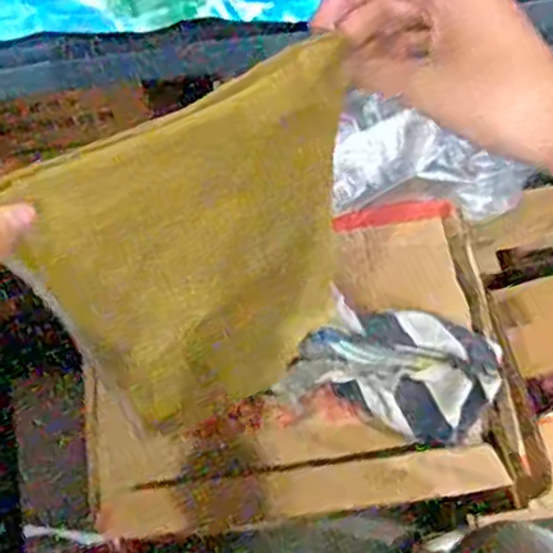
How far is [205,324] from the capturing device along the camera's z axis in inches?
24.87

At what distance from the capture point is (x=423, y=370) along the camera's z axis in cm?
61.6

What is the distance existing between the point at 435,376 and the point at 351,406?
70 millimetres

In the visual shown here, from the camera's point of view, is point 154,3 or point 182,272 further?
point 182,272

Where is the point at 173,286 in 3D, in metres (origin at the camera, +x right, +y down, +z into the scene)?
(-0.080, 0.008, 0.624)

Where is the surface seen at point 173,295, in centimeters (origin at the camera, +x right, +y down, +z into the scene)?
(-8.1, 1.5, 62.6)

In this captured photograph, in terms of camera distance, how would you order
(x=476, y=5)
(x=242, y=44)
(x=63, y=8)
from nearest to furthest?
(x=476, y=5)
(x=63, y=8)
(x=242, y=44)

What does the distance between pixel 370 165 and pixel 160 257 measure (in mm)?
183

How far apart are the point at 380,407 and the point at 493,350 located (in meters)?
0.113

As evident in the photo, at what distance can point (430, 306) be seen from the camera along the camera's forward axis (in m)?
0.674

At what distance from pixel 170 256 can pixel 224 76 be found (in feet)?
0.470

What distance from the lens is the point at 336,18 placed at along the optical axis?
36.5 centimetres

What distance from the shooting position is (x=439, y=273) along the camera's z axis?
2.246 ft

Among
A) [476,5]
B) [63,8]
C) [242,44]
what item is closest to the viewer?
[476,5]

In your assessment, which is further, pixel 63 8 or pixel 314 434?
pixel 314 434

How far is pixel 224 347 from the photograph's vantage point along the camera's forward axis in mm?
636

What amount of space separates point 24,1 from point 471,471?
18.33 inches

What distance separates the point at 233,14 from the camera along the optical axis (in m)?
0.529

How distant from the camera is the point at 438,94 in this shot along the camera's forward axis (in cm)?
34.2

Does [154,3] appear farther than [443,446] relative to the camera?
No

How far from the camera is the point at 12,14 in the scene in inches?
20.42

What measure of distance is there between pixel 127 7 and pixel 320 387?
0.312m

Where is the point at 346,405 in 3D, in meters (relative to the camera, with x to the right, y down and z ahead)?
(0.055, 0.101, 0.630)
